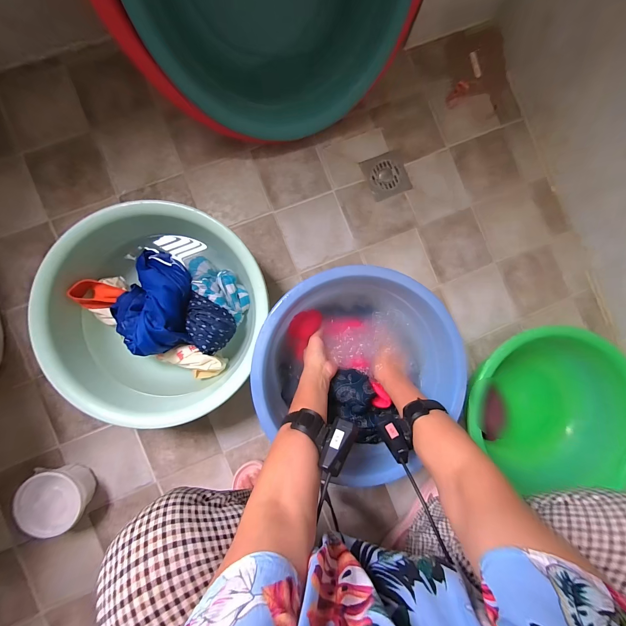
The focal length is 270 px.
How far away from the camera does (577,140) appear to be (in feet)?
1.93

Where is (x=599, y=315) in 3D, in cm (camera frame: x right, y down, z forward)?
(70.2, 0.5, 66.3)

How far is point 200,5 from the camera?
491 mm

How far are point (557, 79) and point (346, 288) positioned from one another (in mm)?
632

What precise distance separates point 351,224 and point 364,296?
184 millimetres

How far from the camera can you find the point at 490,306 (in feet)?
2.10

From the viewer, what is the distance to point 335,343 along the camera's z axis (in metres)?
0.54

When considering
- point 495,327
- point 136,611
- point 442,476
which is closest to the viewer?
point 136,611

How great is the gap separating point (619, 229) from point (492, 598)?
0.72 meters

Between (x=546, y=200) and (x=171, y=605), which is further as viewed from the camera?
(x=546, y=200)

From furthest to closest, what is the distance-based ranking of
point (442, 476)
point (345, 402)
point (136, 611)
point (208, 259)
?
point (208, 259) → point (345, 402) → point (442, 476) → point (136, 611)

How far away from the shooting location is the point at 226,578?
0.22m

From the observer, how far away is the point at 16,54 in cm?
53.4

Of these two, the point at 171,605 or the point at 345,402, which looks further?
the point at 345,402

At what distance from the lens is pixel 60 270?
46.9cm

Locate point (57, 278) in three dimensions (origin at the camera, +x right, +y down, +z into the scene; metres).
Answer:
(-0.437, -0.060, 0.471)

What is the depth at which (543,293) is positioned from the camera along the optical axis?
65.0 cm

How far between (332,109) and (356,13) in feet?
0.50

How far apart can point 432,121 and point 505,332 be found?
1.745 ft

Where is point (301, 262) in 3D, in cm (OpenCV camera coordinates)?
(-2.6, -11.4, 62.0)

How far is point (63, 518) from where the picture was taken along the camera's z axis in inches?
20.41

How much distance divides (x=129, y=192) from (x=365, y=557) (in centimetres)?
78.1

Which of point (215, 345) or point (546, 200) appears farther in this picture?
point (546, 200)
